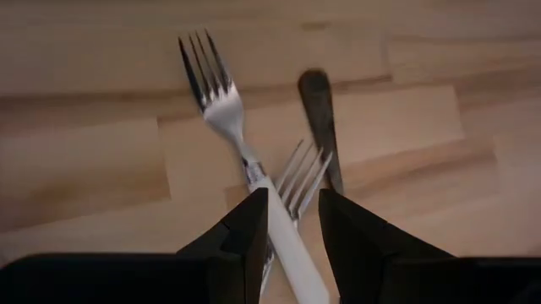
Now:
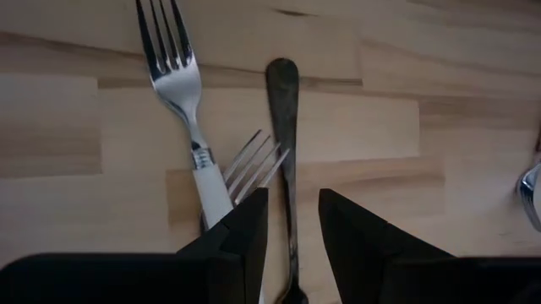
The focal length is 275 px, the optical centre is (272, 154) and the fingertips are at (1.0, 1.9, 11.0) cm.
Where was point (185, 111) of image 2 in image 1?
[233, 133]
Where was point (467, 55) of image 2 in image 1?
[498, 28]
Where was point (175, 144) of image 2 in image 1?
[227, 164]
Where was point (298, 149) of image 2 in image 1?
[340, 151]
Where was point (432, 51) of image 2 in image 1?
[459, 32]
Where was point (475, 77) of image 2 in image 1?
[512, 48]
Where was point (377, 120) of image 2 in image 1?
[414, 110]
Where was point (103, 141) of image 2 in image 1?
[168, 170]
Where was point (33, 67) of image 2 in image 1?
[105, 119]
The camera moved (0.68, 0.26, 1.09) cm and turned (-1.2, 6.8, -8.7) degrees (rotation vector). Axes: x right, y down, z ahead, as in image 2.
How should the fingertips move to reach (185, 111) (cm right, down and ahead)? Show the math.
In image 1: (233, 133)
Lens distortion: small
Without the rotation = (233, 133) rotated by (1.2, -6.8, 8.7) degrees = (203, 118)
Parallax in x = 203 - 185 = 18 px
Pixels from centre = 203 - 272 = -69 px
Depth = (focal length * move right - pixels from centre * move ahead) / parallax = (275 * 0.68 - (-69) * 1.09) / 18 = (187 - (-75.21)) / 18 = 262.21 / 18 = 14.6 cm
Right of the camera = (x - centre x) * depth / focal length = (185 - 272) * 14.6 / 275 = -4.6 cm
Down from the camera = (y - centre y) * depth / focal length = (111 - 154) * 14.6 / 275 = -2.3 cm
Offset = (right, down, depth) - fingertips = (-4.6, -2.3, 14.6) - (1.0, 1.9, 11.0) = (-5.6, -4.2, 3.6) cm
Between the fingers? no
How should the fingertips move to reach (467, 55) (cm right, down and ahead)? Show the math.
In image 1: (498, 28)
Lens distortion: small
Without the rotation = (498, 28) rotated by (1.2, -6.8, 8.7) degrees = (465, 63)
Parallax in y = 63 - 55 = 8 px, too small to triangulate
Depth: about 22.4 cm
Right of the camera: about 16.1 cm
Down from the camera: about -8.2 cm
Offset = (right, down, depth) - fingertips = (16.1, -8.2, 22.4) - (1.0, 1.9, 11.0) = (15.1, -10.1, 11.4) cm
Between the fingers? no
